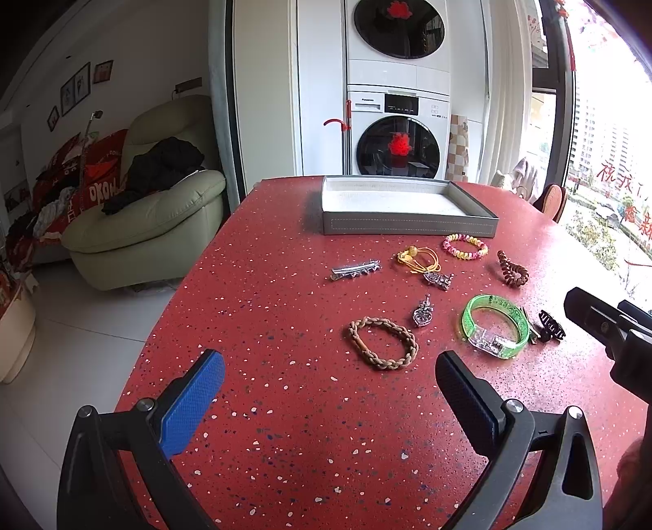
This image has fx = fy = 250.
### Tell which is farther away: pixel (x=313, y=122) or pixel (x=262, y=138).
pixel (x=313, y=122)

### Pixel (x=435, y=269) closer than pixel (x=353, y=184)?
Yes.

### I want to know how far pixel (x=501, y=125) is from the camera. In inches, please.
37

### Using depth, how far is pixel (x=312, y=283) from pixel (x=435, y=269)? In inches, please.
6

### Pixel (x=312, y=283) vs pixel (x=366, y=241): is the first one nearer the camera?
Yes.

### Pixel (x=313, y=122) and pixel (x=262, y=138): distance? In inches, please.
15

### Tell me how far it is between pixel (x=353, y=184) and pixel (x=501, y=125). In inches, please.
46

